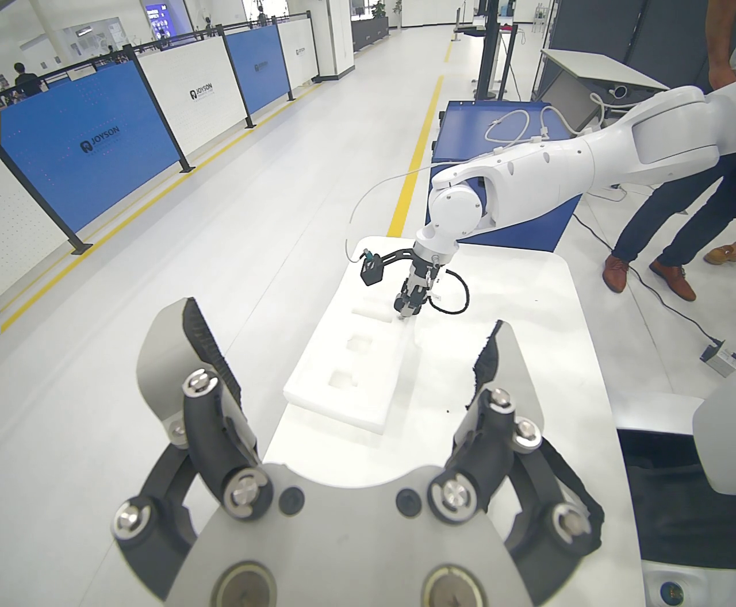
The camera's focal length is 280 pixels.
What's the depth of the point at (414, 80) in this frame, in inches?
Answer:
about 181.2 in
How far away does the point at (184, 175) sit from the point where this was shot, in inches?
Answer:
about 118.0 in
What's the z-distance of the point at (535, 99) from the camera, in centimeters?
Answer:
about 308.6 cm
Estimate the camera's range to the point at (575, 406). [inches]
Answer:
about 19.4 in
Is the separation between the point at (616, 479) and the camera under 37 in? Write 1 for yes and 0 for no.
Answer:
1
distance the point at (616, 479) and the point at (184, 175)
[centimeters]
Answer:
about 389.6 cm
